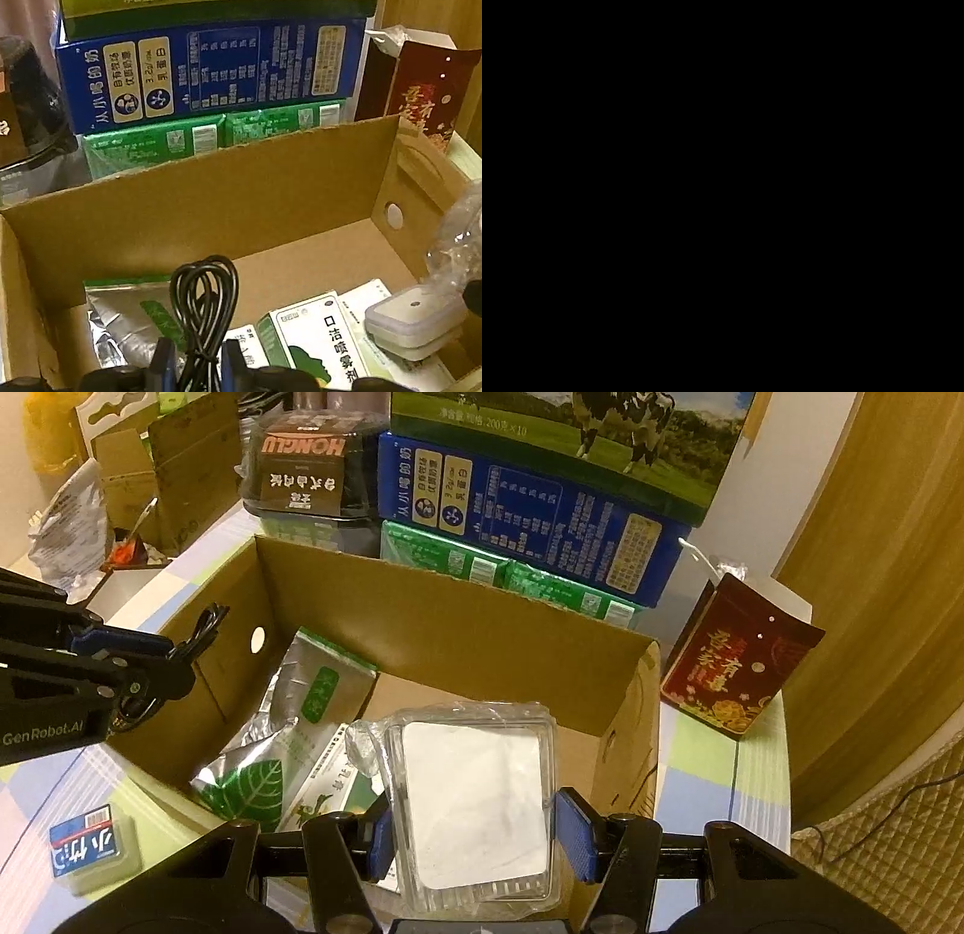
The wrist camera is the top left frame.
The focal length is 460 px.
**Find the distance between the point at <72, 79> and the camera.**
The camera is 35.6 cm from the point at <72, 79>.

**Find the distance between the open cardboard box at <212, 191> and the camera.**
34.9 cm.

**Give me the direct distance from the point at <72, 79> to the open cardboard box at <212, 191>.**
Roughly 15.2 cm.

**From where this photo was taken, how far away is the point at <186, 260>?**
Approximately 38.9 cm.

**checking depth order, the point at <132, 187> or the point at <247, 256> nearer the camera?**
The nearer one is the point at <132, 187>.

